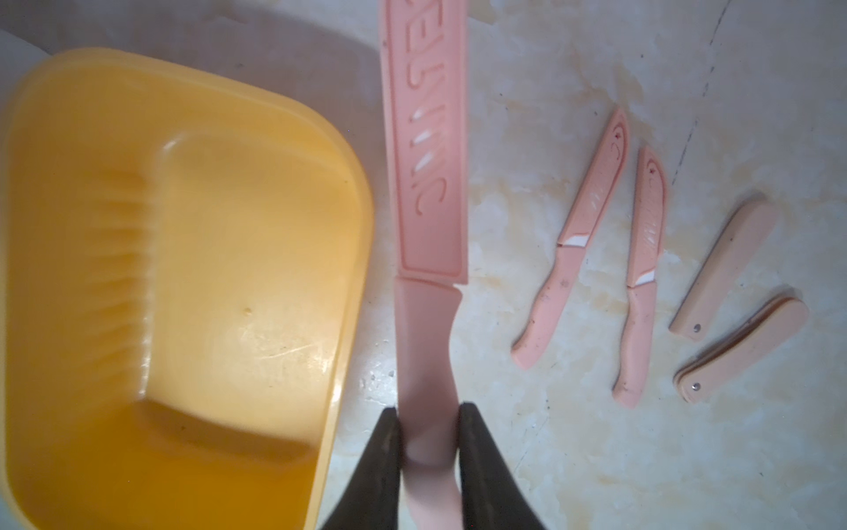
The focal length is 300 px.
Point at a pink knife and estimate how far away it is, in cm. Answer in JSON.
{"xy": [651, 184], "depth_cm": 19.9}
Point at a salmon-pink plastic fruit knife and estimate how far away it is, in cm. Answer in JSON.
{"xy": [595, 194], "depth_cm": 20.1}
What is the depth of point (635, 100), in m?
0.195
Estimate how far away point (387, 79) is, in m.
0.078
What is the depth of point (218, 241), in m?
0.201
